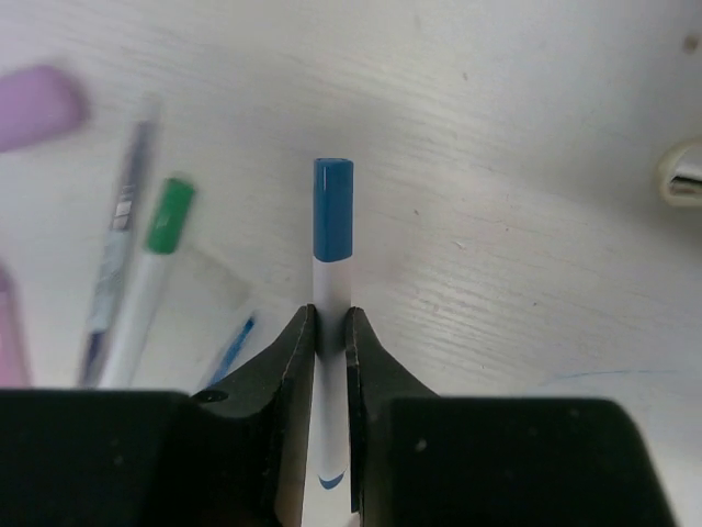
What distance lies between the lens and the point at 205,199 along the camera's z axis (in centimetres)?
17.8

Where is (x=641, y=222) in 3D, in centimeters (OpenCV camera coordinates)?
(12.1, -2.0, 17.8)

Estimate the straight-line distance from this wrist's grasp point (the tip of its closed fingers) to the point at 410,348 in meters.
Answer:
0.060

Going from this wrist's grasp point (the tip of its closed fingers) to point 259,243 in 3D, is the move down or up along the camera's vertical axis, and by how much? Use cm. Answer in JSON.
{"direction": "up", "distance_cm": 2.8}

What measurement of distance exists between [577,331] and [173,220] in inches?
7.17

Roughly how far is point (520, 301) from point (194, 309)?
0.475 feet

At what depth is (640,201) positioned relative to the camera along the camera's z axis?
0.176 metres

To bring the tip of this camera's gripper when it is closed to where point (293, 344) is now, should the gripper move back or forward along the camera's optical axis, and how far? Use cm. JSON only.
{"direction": "back", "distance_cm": 4.3}

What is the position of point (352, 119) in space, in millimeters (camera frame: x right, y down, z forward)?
(0, -59, 168)

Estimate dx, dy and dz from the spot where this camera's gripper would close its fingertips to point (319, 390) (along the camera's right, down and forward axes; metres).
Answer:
(-0.004, 0.023, -0.007)

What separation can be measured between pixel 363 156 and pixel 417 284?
59 mm

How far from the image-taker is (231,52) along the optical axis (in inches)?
6.36

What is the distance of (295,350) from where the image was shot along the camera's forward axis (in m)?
0.102

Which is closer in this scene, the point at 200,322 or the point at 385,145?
the point at 385,145

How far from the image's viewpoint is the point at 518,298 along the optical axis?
0.189 m

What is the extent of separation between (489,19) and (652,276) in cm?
12.7

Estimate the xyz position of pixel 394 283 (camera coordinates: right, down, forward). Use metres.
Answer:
(0.019, 0.006, 0.187)

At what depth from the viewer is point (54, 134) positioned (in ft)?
0.529

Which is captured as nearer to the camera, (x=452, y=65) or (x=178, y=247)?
(x=452, y=65)

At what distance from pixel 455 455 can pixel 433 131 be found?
0.511 ft

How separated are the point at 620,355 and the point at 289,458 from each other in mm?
180

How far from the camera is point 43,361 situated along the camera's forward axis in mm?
201

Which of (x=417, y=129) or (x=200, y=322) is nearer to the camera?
(x=417, y=129)

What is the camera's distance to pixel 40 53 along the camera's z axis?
163 mm

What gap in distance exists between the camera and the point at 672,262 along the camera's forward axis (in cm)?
18.3
